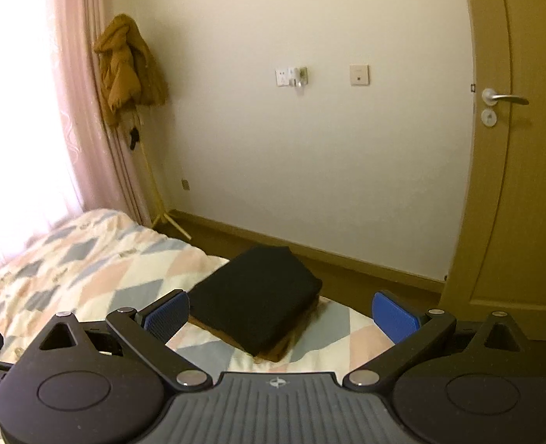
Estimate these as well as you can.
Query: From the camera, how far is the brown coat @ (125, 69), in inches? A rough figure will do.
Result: 56
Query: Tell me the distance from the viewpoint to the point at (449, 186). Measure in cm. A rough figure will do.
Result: 107
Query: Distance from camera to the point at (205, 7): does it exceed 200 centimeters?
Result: Nope.
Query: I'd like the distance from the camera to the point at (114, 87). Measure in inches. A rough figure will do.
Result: 56
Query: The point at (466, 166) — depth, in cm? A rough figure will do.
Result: 99
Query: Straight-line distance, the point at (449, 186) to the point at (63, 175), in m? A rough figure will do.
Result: 2.21
